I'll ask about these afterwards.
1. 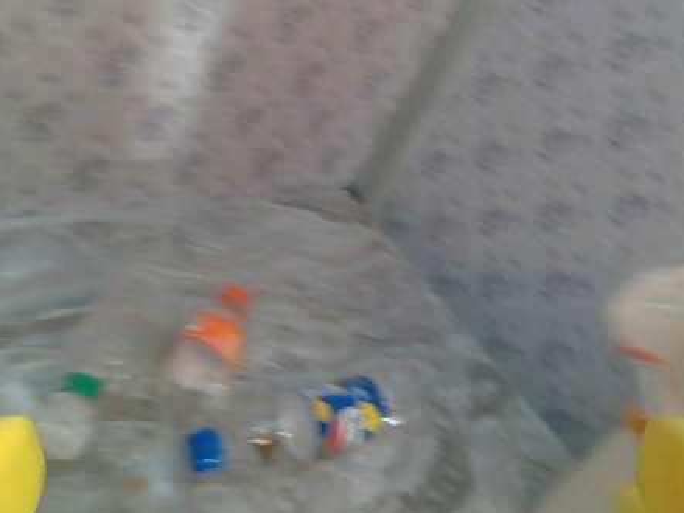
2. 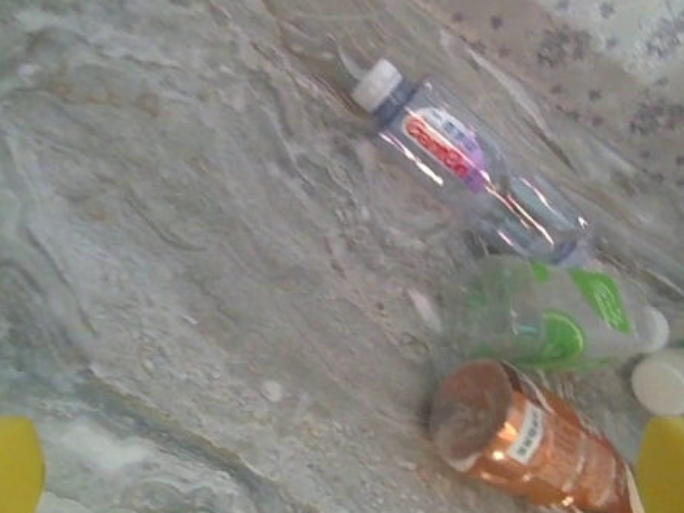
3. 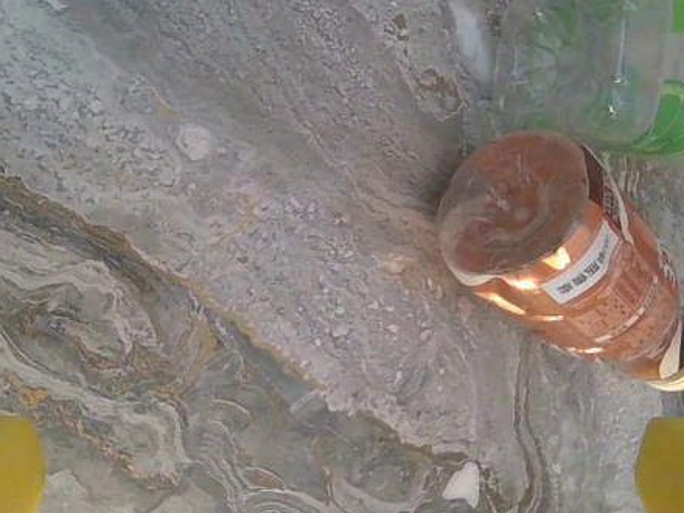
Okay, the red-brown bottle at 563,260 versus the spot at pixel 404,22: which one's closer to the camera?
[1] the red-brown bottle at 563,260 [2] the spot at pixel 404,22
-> 1
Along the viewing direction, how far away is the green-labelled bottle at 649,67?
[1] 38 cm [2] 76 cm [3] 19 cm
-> 3
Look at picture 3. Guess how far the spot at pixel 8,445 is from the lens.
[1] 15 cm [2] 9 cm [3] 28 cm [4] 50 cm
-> 2
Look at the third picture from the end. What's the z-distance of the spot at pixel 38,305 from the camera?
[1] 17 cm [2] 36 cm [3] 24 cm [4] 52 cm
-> 4
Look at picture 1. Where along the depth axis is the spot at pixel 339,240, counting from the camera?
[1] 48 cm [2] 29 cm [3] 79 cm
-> 3
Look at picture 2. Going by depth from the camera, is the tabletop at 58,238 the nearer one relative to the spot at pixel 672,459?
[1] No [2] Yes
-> 1
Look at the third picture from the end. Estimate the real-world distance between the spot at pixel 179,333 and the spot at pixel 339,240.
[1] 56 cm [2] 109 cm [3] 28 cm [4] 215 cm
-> 3
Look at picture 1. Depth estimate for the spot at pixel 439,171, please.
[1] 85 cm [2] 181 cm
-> 1
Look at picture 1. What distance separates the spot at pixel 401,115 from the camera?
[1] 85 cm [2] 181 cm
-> 1
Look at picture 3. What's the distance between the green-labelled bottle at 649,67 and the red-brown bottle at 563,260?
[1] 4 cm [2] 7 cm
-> 2
